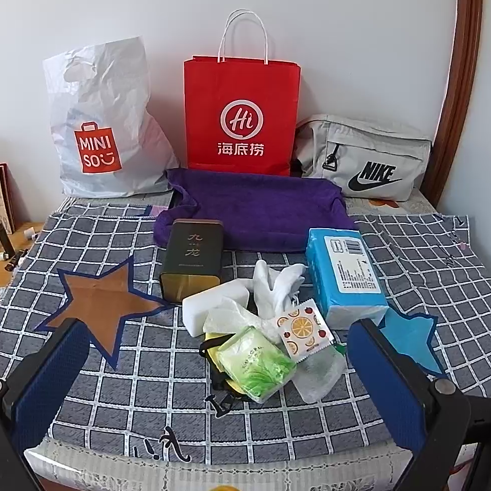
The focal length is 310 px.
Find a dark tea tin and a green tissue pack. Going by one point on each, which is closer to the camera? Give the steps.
Dark tea tin: at (192, 255), depth ≈ 41.1 cm
Green tissue pack: at (255, 364), depth ≈ 29.4 cm
Depths: 29.4 < 41.1
Closer: green tissue pack
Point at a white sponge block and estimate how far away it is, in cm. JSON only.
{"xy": [211, 301], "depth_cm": 35.9}
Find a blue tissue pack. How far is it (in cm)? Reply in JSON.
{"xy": [345, 276], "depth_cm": 39.2}
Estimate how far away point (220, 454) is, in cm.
25.6
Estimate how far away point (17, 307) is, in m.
0.38
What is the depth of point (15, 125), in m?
0.67
